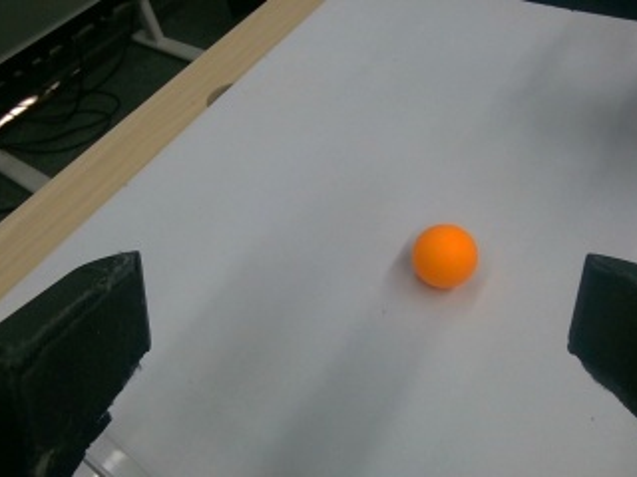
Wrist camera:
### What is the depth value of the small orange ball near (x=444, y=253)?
About 253 millimeters

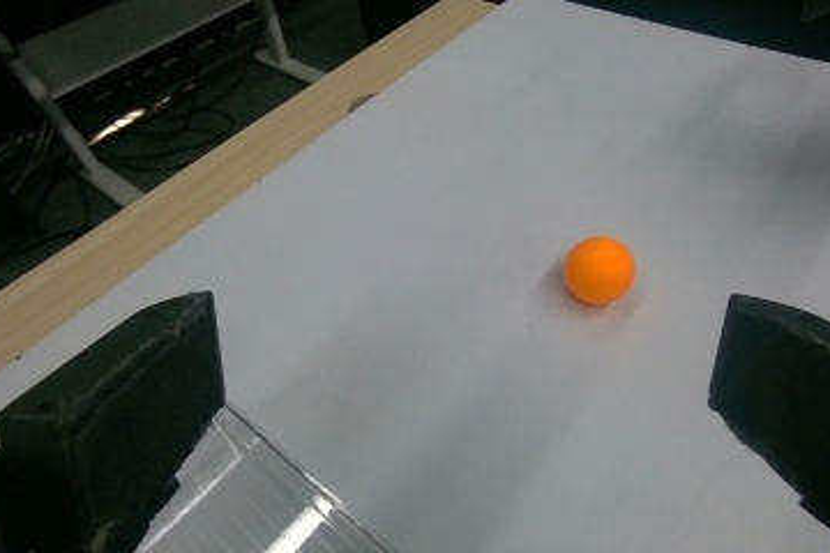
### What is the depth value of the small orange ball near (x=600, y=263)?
About 278 millimeters

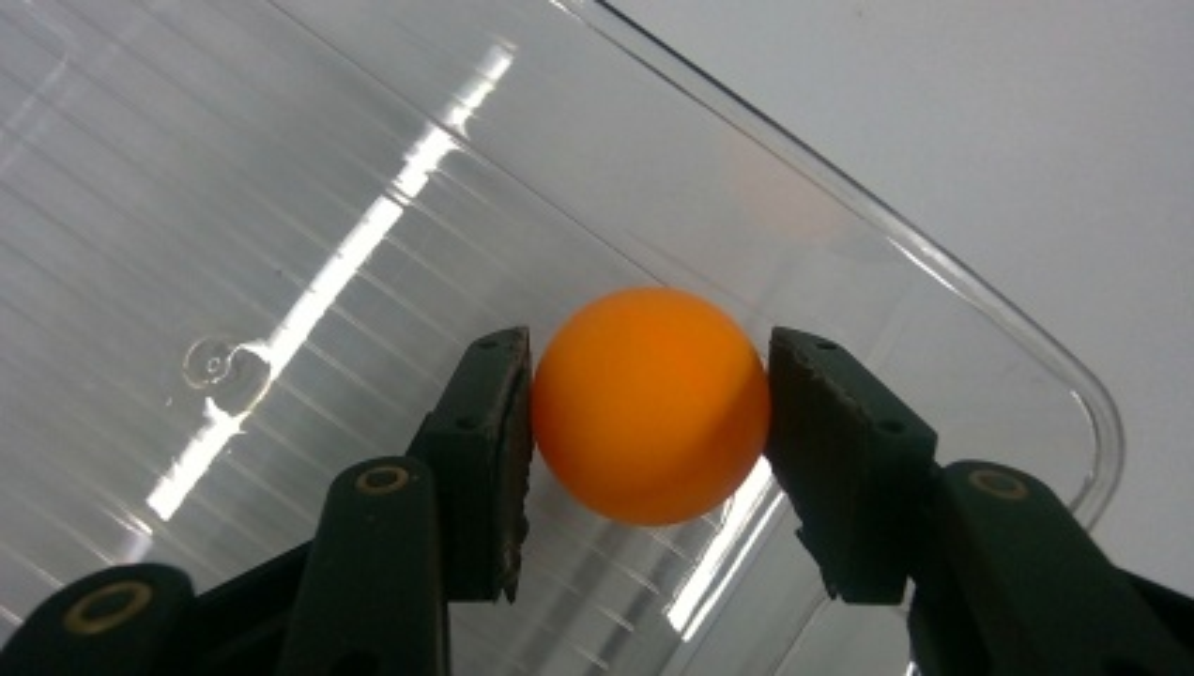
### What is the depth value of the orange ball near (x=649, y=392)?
About 83 millimeters

